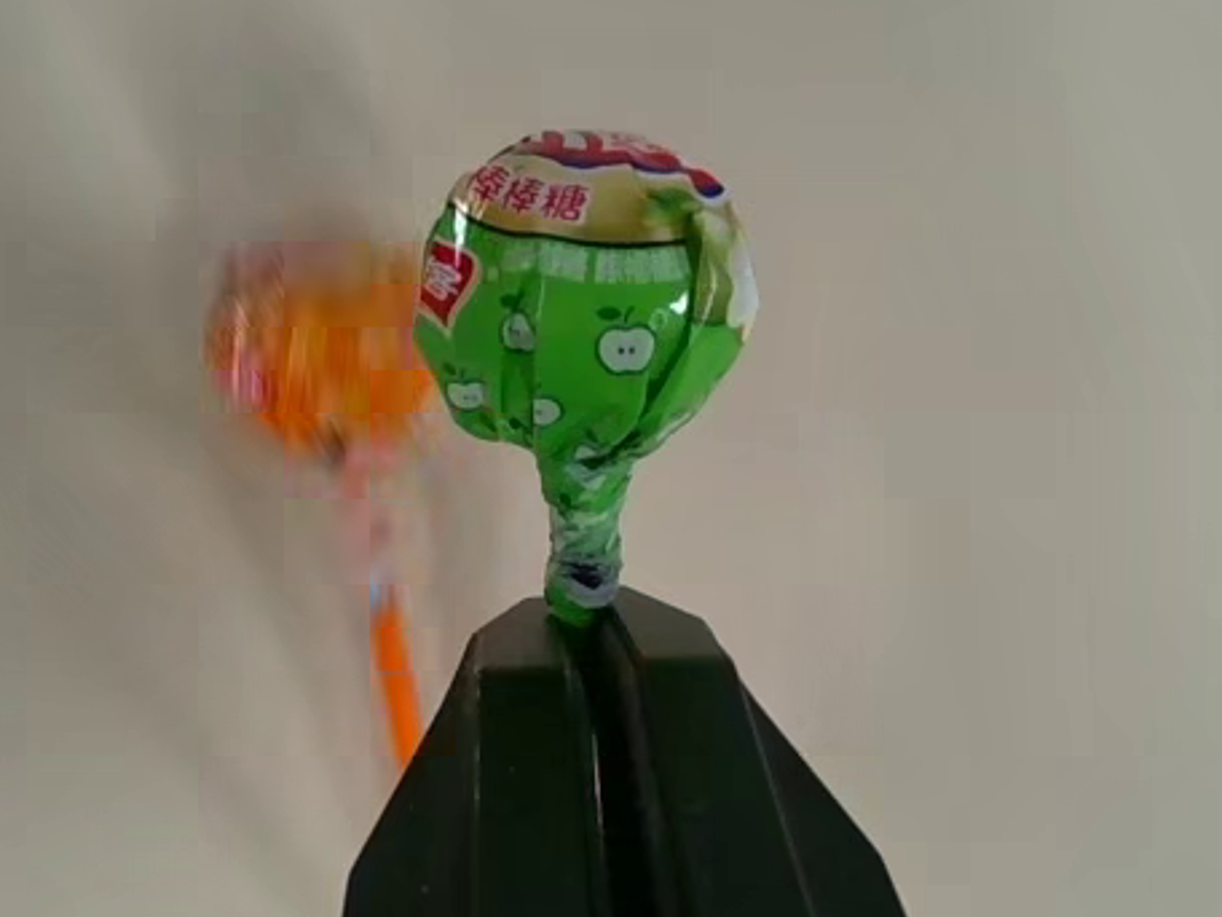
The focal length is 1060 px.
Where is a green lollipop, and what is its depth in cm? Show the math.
Location: (585, 312)
Endpoints: (422, 286), (685, 420)
Size in the image = √((685 - 422)² + (420 - 286)²) = 295 px
True size ≈ 2.4 cm
Depth = focal length · true size / size in the image = 1060 · 2.4 / 295 = 8.6 cm
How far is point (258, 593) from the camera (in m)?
0.138
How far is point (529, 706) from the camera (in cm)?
7.6
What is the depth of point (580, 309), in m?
0.080
